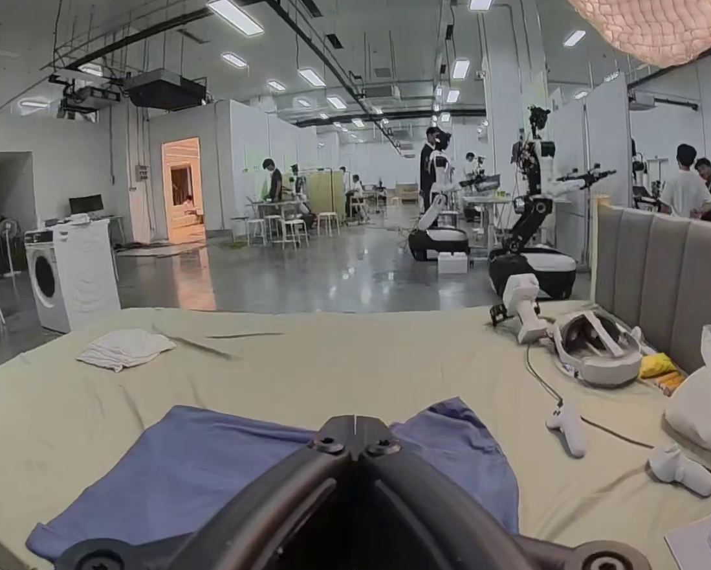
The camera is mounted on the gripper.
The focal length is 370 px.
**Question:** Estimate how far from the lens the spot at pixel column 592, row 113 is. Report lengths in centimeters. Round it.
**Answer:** About 270 cm

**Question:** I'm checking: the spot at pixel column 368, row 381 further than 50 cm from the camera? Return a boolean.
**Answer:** True

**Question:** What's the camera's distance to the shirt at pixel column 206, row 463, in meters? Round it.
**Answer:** About 0.56 m

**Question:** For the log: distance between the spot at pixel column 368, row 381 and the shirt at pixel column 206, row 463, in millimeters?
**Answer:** About 410 mm

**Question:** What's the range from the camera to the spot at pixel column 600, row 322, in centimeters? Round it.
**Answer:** About 78 cm

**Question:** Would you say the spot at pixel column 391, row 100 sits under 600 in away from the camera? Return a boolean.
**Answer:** True

